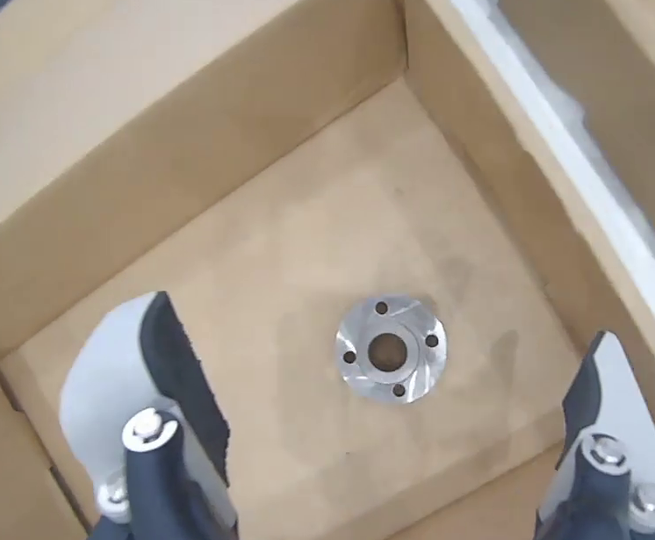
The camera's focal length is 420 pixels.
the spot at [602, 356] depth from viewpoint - 0.094 m
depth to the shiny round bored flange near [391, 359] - 0.195 m
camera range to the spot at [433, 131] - 0.211 m
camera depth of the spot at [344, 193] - 0.221 m
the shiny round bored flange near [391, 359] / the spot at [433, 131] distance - 0.115 m
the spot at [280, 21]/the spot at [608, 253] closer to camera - The spot at [608, 253]
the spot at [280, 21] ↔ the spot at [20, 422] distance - 0.258 m
